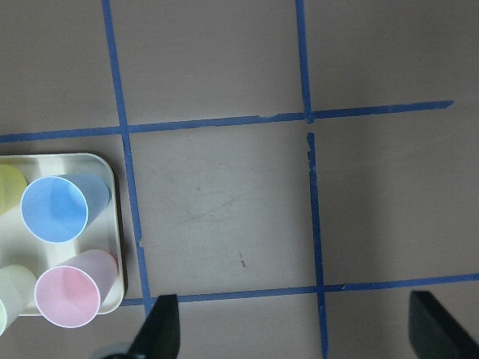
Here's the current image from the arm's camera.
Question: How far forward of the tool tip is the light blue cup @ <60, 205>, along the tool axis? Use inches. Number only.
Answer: 10.9

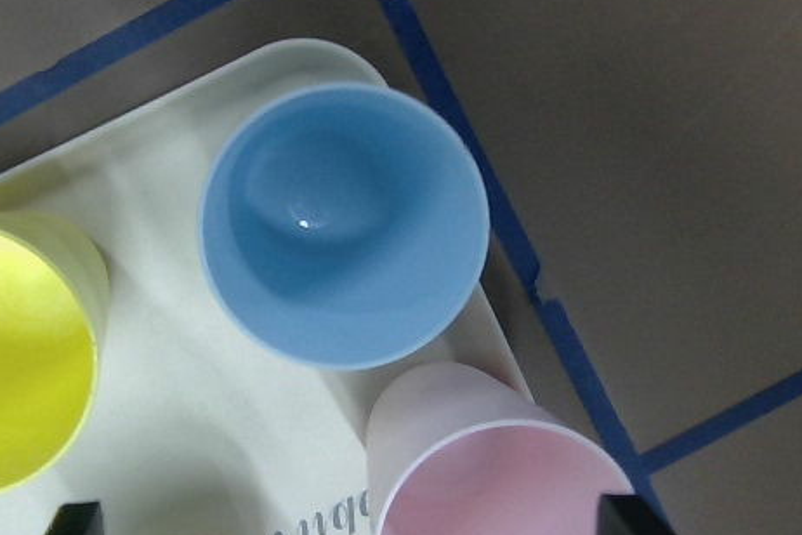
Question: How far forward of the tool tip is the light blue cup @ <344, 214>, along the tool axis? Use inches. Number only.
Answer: 4.7

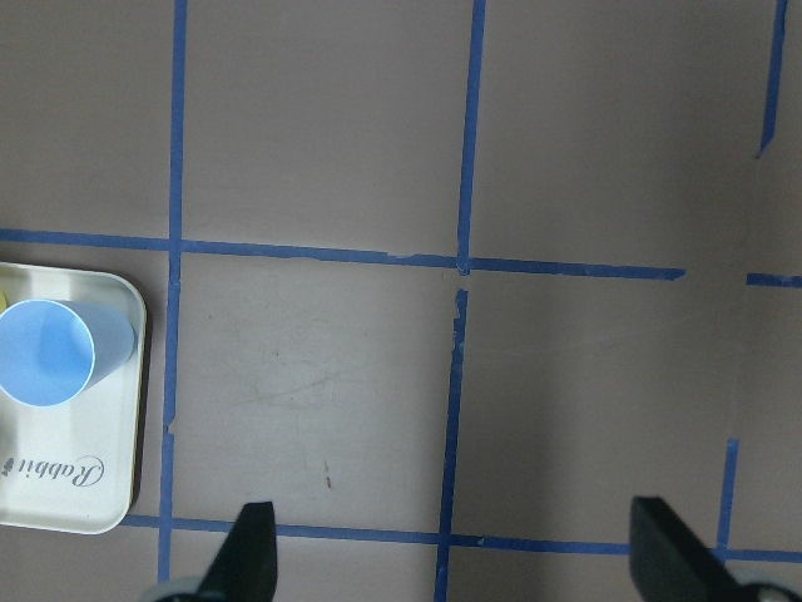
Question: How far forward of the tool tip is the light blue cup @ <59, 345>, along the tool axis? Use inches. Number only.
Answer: 12.2

